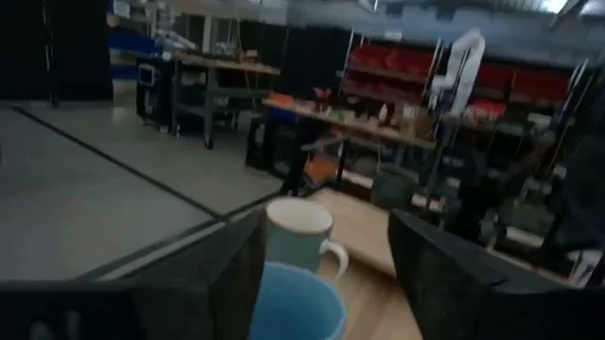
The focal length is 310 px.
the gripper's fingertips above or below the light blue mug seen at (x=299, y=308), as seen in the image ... above
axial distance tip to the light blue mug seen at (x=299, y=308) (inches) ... 3.3
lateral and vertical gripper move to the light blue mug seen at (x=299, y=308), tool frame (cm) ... left 1.5, down 11.8
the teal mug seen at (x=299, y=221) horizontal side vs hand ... left
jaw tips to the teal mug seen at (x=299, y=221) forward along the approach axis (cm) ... 25.9
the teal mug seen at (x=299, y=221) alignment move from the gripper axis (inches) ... left 0.7, down 5.5
